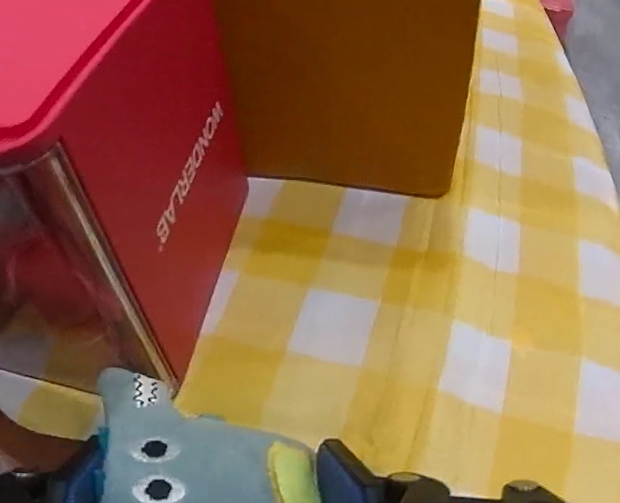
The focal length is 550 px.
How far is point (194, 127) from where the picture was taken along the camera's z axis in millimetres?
172

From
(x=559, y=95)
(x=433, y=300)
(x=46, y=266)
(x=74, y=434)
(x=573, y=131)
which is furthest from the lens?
(x=559, y=95)

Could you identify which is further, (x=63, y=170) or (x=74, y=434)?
(x=74, y=434)

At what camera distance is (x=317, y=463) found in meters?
0.134

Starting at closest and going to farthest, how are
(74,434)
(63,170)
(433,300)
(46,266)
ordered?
(63,170)
(46,266)
(74,434)
(433,300)

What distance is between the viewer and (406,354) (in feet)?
0.627

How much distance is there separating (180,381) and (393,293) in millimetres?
86

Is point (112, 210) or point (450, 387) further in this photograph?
point (450, 387)

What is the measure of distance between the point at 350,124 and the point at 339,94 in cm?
1.5

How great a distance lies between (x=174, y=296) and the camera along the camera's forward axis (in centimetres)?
16.8

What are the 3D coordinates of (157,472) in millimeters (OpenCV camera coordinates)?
(-36, 53, 120)

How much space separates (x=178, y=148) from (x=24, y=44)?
5.6 cm

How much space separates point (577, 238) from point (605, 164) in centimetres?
6.9

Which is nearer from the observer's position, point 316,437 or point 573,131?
point 316,437

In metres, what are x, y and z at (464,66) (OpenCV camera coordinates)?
(0.058, -0.069, 0.189)

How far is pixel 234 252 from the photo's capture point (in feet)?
0.729

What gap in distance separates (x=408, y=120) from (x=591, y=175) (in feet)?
0.380

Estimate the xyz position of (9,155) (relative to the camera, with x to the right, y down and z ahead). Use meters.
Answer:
(-0.058, -0.021, 0.095)

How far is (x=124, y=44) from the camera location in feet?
0.395

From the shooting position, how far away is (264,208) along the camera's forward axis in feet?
0.778

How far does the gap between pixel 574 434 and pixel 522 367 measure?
0.105 feet

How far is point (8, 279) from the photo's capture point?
0.452 ft

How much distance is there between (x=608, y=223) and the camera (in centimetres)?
23.5
